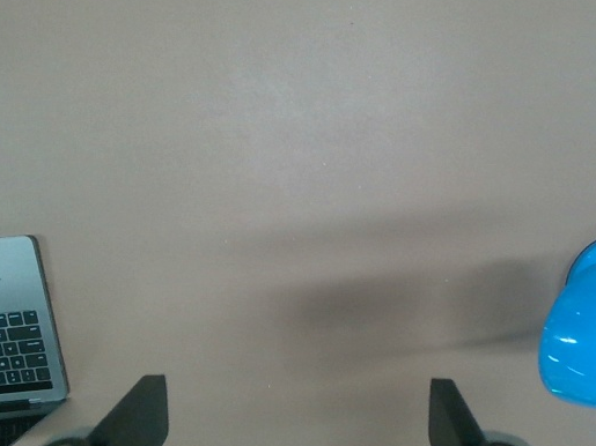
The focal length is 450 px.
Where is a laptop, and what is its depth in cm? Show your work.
Pixel: (12, 370)
Edge pixels: (13, 237), (13, 441)
Apparent size = 441 - 237 = 204 px
Actual size: about 22.9 cm
Distance = focal length * actual size / apparent size = 450 * 22.9 / 204 = 50.5 cm
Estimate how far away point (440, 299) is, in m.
0.54
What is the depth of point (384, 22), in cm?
49.3
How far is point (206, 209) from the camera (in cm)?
52.5
